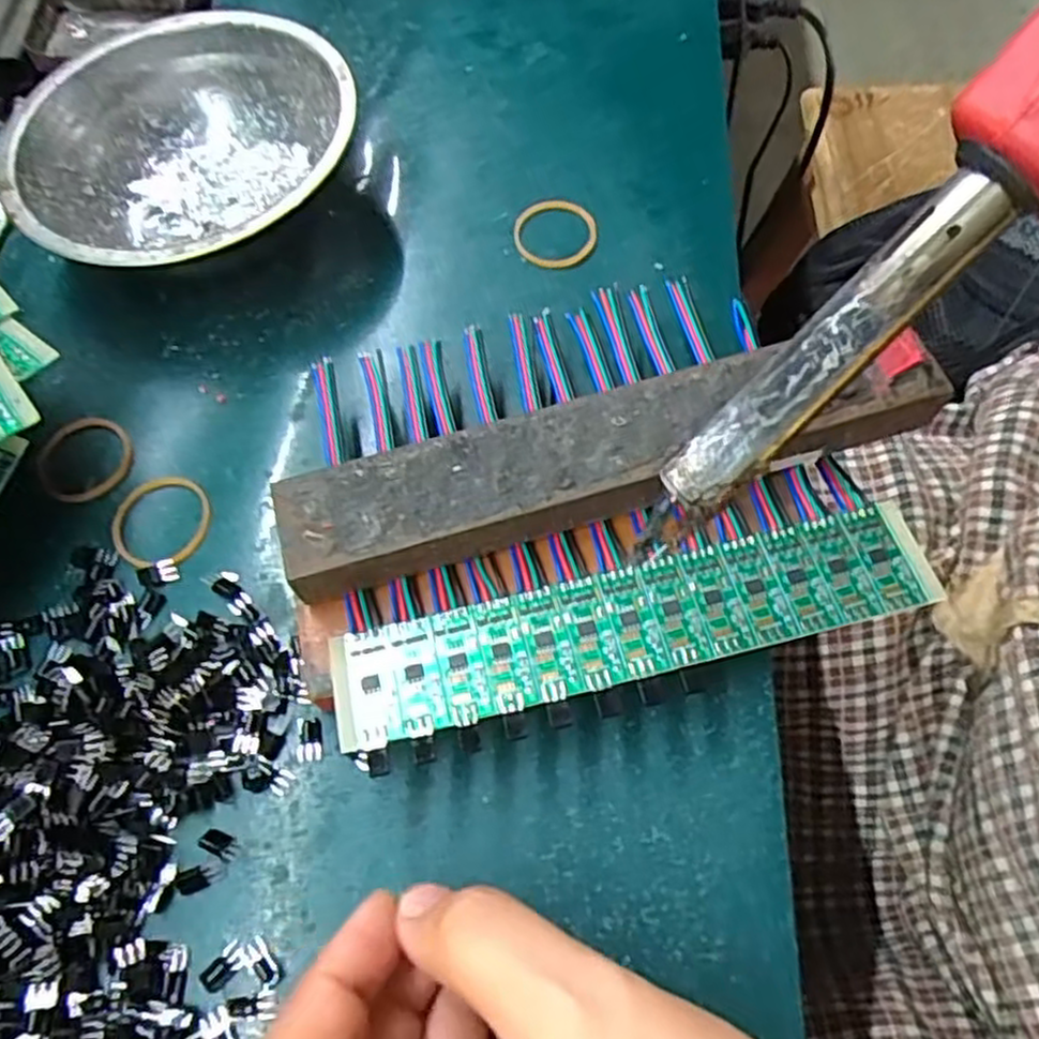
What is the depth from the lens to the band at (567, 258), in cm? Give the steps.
Opposite edges: (512, 234), (598, 234)
Physical size across the line of sight: about 3.3 cm
Size in pixels = 598 - 512 = 86 px
Focal length: about 810 px
Distance from the camera = focal length * physical size / size in pixels = 810 * 3.3 / 86 = 31.1 cm
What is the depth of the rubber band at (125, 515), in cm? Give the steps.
Opposite edges: (111, 523), (211, 523)
Physical size across the line of sight: about 3.2 cm
Size in pixels = 211 - 111 = 100 px
Distance from the camera = focal length * physical size / size in pixels = 810 * 3.2 / 100 = 25.9 cm
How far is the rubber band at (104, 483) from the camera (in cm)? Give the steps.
Opposite edges: (35, 459), (134, 459)
Physical size across the line of sight: about 3.4 cm
Size in pixels = 134 - 35 = 99 px
Distance from the camera = focal length * physical size / size in pixels = 810 * 3.4 / 99 = 27.8 cm
